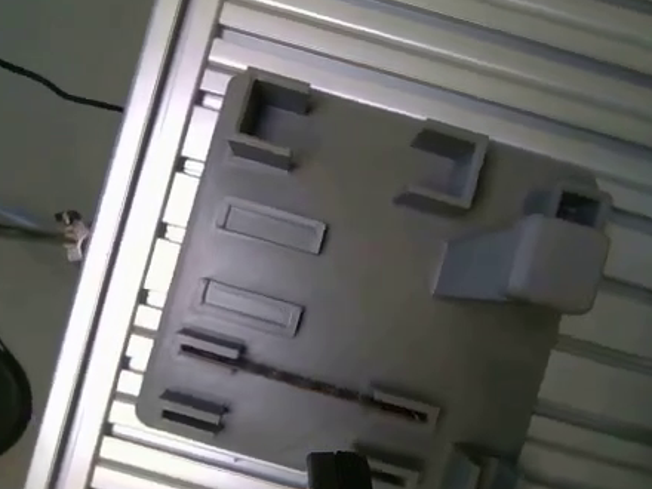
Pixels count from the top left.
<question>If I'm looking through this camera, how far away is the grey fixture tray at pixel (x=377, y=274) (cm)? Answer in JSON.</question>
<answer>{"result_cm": 33.0}</answer>
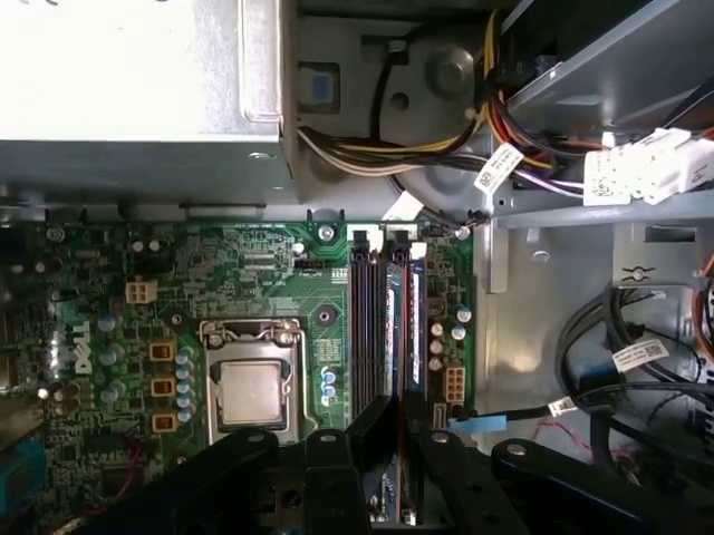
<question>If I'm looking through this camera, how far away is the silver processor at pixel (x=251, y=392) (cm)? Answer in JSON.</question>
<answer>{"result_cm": 22.6}</answer>
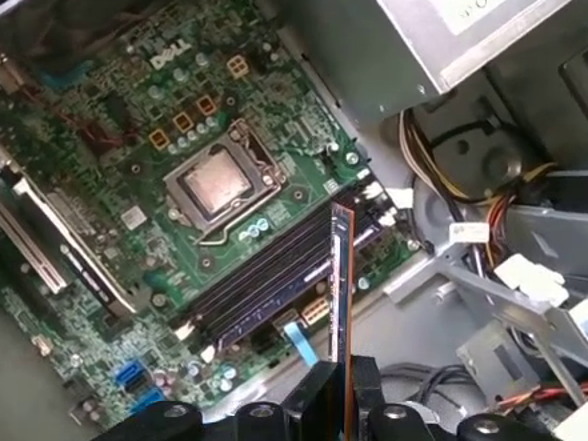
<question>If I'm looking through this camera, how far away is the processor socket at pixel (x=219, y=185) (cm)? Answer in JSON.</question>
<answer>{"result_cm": 34.0}</answer>
